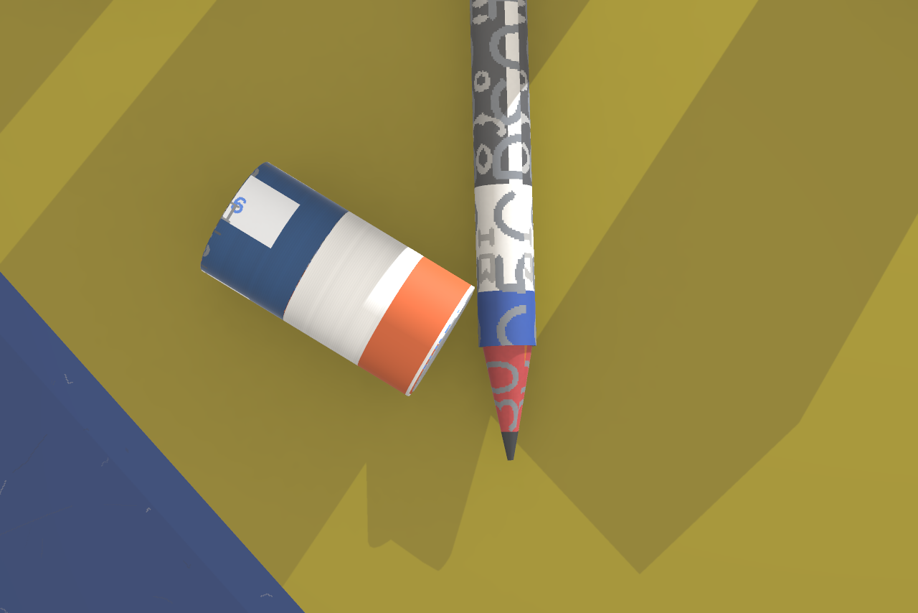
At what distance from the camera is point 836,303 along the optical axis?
35.4 cm

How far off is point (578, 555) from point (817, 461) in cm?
5.4

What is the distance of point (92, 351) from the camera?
0.353m

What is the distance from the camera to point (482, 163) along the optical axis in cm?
34.5

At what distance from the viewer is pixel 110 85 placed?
35.6 centimetres

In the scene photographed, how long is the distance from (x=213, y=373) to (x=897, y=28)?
16.3 cm

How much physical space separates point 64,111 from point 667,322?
0.445 ft

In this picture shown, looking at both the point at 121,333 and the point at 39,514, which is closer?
the point at 121,333

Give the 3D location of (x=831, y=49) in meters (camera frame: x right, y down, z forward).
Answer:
(0.080, -0.055, 0.357)

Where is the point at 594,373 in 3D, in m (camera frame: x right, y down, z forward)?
(0.029, 0.014, 0.353)

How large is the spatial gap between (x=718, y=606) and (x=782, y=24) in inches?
4.88

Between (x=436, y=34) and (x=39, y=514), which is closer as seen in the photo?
(x=436, y=34)

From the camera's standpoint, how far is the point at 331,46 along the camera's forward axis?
1.171ft

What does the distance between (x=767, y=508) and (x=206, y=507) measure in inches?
23.59

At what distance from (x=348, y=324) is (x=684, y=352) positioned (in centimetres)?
7.4

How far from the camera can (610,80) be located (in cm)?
35.7

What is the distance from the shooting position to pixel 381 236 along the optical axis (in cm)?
33.6

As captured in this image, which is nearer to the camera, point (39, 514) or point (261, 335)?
point (261, 335)

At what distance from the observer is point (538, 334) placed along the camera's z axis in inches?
13.91

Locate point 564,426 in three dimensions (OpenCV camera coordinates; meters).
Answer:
(0.022, 0.025, 0.352)

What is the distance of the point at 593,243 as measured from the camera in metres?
0.355
